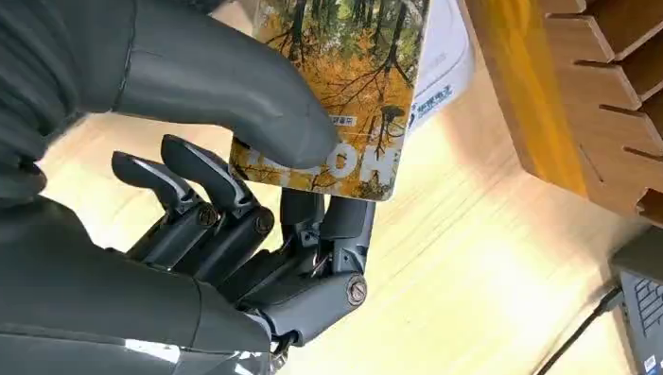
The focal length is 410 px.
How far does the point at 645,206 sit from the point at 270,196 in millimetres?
211

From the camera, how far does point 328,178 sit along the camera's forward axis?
128mm

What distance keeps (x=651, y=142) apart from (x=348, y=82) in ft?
0.522

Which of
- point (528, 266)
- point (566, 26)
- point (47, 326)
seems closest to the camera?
point (47, 326)

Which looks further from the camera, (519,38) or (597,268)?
(597,268)

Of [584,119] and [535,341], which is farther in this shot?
[535,341]

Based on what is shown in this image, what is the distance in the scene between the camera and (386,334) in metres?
0.322

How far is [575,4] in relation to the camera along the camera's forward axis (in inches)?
7.05

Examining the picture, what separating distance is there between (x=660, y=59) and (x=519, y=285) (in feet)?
0.711

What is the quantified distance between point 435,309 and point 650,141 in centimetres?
19.6

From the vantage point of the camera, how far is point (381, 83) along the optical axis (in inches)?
4.73

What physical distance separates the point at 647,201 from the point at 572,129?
5.8cm

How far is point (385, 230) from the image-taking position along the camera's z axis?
0.284 metres

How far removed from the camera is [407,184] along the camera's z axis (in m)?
0.276

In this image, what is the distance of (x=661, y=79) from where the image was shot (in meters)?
0.192

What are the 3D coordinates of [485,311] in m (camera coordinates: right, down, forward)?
(0.134, 0.108, 0.354)

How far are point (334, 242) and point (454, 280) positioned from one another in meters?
0.223

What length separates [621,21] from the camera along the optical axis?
0.203 m

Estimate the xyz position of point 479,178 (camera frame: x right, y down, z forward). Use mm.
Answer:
(107, -6, 297)

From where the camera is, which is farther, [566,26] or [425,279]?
[425,279]

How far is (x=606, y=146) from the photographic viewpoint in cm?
21.7

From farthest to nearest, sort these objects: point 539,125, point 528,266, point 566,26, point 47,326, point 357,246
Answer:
1. point 528,266
2. point 539,125
3. point 566,26
4. point 357,246
5. point 47,326

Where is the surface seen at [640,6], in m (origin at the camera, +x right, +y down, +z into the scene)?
(0.154, -0.090, 0.205)
